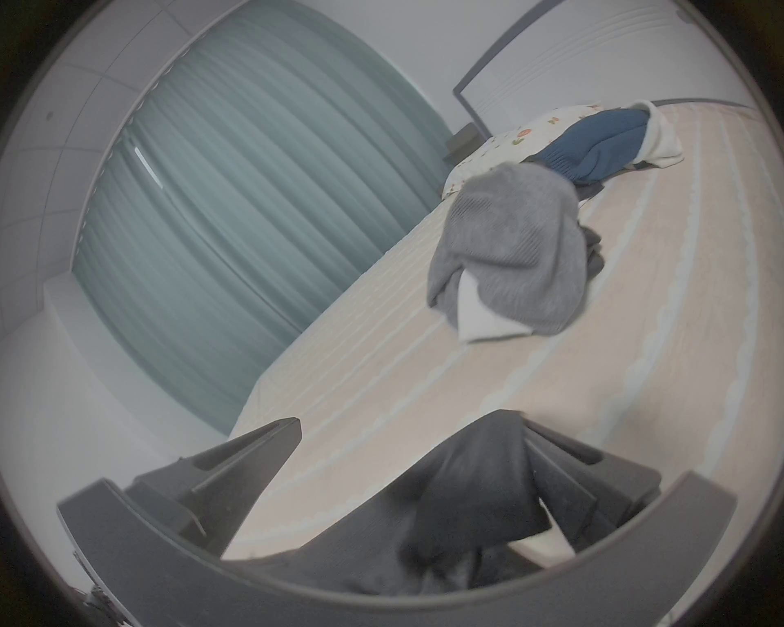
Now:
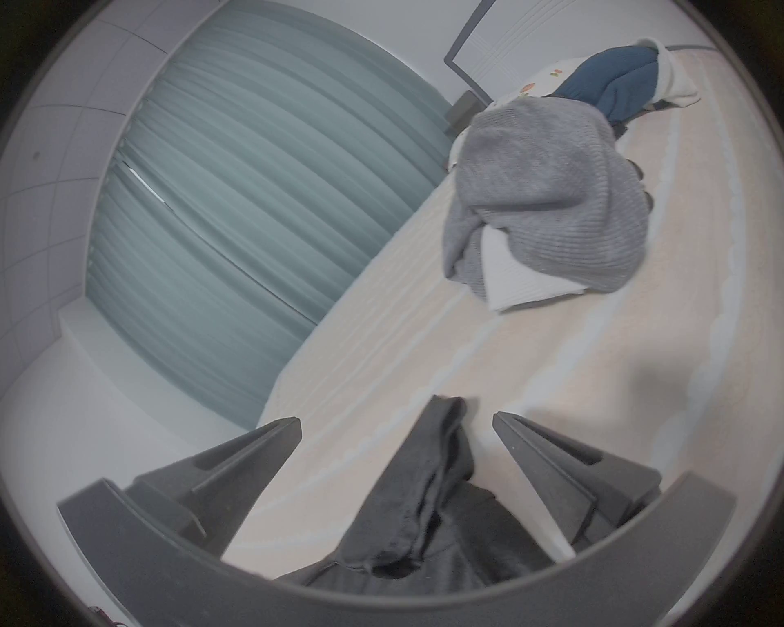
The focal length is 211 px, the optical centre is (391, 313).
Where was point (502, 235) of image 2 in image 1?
[475, 281]
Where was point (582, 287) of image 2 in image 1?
[530, 329]
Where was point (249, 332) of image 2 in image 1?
[232, 333]
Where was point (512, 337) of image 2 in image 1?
[475, 363]
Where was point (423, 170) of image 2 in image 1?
[417, 192]
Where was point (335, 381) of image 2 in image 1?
[322, 389]
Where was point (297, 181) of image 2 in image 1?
[295, 189]
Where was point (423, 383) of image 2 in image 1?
[402, 395]
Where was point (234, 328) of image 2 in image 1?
[218, 327]
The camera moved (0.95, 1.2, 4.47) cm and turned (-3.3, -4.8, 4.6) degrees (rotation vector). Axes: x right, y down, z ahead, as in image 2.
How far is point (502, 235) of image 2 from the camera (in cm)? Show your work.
In image 1: (475, 281)
Lens distortion: too large to triangulate
Depth by eye ≈ 15.4 cm
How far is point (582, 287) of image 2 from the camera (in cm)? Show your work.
In image 1: (530, 329)
Lens distortion: too large to triangulate
Depth by eye ≈ 10.6 cm
